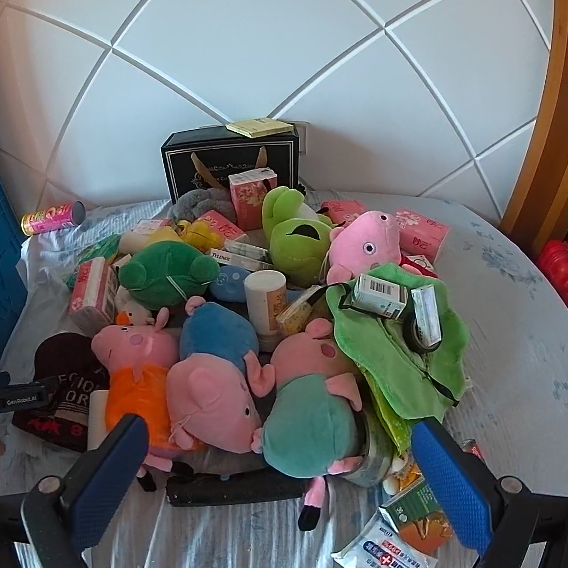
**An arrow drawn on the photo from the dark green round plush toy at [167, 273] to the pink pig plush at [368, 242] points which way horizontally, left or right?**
Right.

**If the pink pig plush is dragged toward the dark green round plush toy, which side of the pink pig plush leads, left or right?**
Left.

